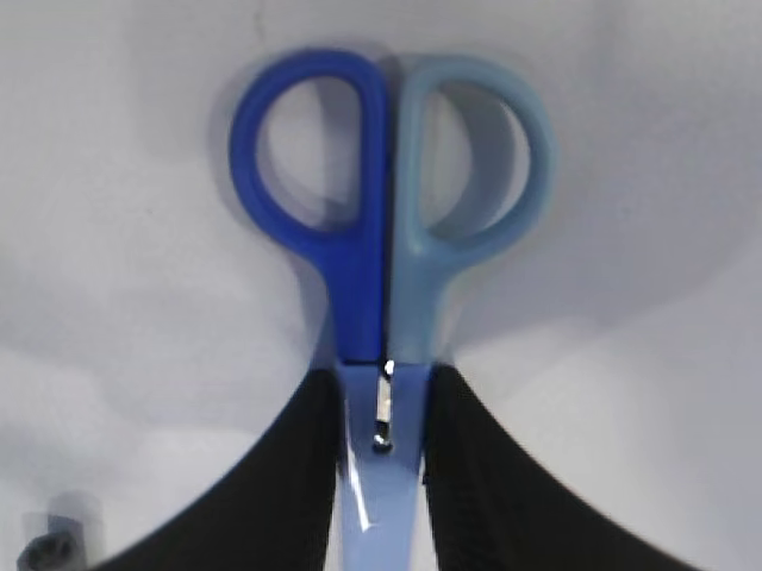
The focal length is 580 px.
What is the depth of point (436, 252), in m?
0.101
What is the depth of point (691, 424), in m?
0.123
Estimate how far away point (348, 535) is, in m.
0.124
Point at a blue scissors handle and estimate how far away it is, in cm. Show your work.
Pixel: (348, 255)
Edge pixels: (243, 203), (385, 206)
Span in the image = sqrt((385 - 243)^2 + (206 - 203)^2) = 142 px
Physical span ≈ 2.4 cm
Distance = focal length * physical span / span in the image = 580 * 2.4 / 142 = 9.8 cm
